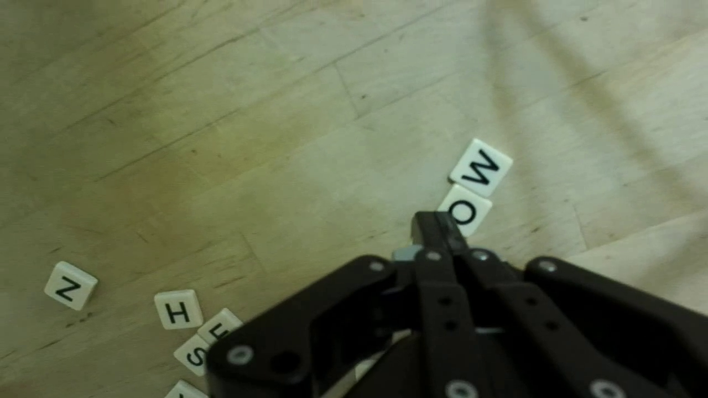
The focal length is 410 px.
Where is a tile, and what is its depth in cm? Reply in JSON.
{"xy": [69, 286], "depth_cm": 18.8}
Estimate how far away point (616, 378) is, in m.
0.071
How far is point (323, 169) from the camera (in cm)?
16.9
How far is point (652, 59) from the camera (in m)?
0.149
